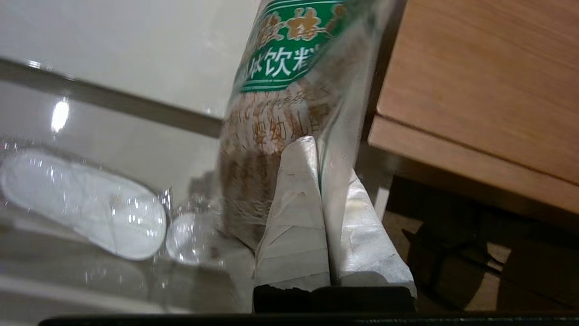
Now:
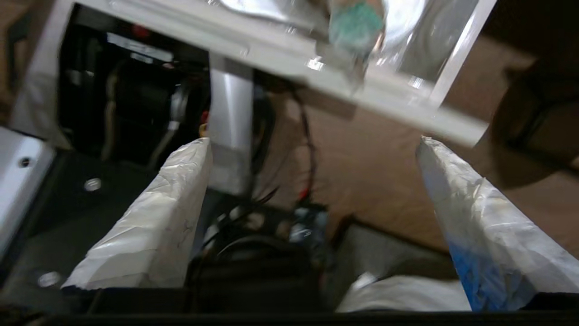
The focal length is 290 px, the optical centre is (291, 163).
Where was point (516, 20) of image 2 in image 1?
[400, 198]
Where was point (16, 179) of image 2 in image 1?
out of view
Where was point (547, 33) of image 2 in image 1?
[423, 205]
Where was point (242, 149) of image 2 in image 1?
out of view
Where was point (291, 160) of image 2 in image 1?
out of view
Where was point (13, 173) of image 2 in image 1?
out of view
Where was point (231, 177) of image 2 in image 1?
out of view
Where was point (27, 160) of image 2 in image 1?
out of view
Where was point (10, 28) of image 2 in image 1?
out of view
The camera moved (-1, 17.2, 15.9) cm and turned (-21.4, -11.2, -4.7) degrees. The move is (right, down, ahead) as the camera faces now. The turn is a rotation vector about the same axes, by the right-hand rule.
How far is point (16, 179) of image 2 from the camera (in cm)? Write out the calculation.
Same point in image 1: out of view, so can't triangulate
Estimated depth ~ 27.3 cm
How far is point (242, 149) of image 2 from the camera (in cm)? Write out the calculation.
Same point in image 1: out of view, so can't triangulate
Estimated depth ~ 64.4 cm
